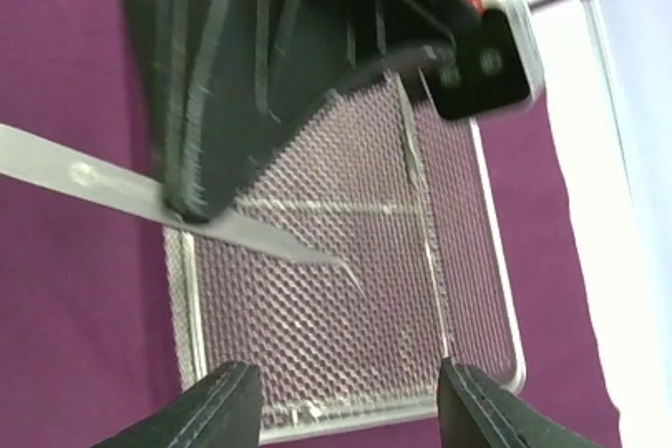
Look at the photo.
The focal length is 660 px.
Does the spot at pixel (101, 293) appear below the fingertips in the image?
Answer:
No.
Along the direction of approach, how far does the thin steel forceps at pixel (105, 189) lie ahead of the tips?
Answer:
2.0 cm.
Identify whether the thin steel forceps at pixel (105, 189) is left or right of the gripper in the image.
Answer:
Left.
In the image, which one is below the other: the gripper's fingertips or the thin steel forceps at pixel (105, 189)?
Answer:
The gripper's fingertips.
